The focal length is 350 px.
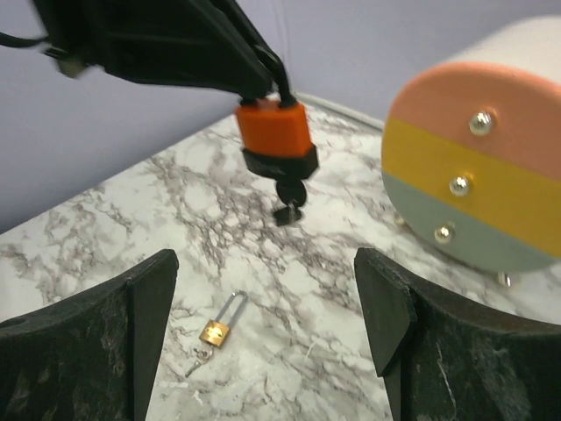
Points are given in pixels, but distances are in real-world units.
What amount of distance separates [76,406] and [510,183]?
372 millimetres

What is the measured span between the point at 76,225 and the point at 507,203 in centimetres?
64.2

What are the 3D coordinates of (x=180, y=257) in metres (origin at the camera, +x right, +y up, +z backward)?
(-0.154, -0.068, -0.520)

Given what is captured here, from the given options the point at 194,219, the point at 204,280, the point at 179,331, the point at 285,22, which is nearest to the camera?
the point at 179,331

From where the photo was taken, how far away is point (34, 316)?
0.258 ft

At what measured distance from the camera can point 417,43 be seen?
0.568 meters

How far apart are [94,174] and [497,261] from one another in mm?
719

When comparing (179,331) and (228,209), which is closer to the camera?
(179,331)

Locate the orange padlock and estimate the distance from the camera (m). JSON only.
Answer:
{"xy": [275, 132], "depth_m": 0.183}

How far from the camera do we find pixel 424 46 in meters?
0.561

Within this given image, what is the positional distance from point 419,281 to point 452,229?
349mm

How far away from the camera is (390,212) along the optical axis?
1.746ft

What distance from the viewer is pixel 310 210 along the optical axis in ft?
1.826

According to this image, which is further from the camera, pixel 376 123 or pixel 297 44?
pixel 297 44

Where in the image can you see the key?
(289,210)

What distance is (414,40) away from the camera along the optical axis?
57.1cm

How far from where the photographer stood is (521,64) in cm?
28.9

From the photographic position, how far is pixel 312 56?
779 mm

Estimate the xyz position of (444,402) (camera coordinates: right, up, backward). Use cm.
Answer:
(3.5, -4.1, -7.4)
